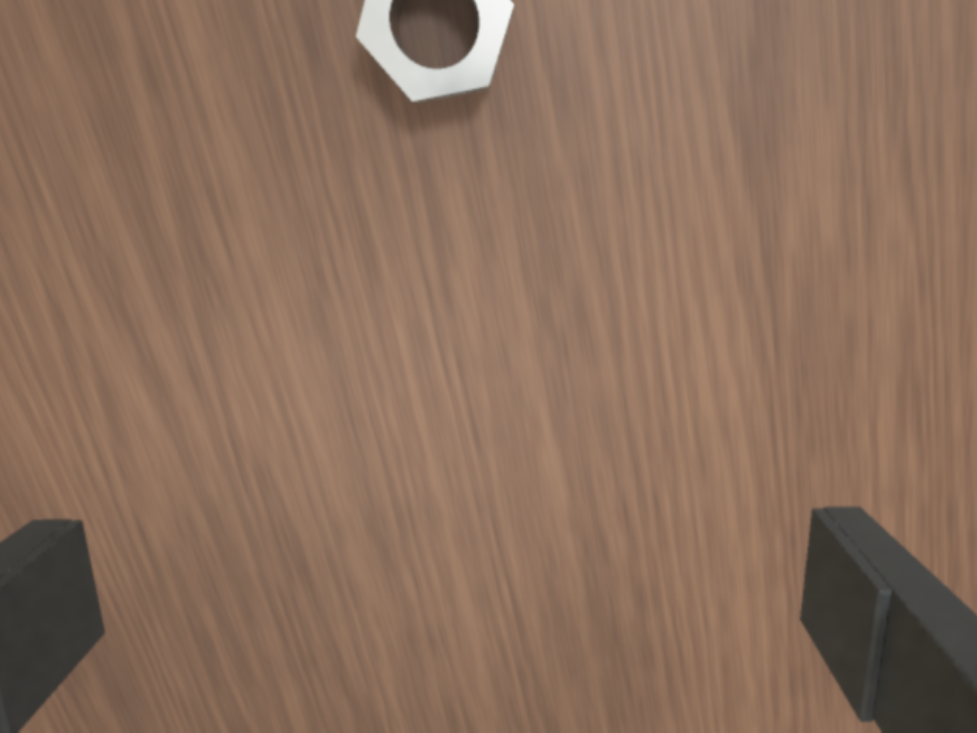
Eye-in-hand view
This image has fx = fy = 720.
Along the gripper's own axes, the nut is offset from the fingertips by 11 mm left, 77 mm up and 86 mm forward.
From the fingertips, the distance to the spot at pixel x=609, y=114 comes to 130 mm.
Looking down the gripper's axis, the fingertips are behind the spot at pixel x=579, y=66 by 104 mm.
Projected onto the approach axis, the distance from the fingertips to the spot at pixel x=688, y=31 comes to 104 mm.
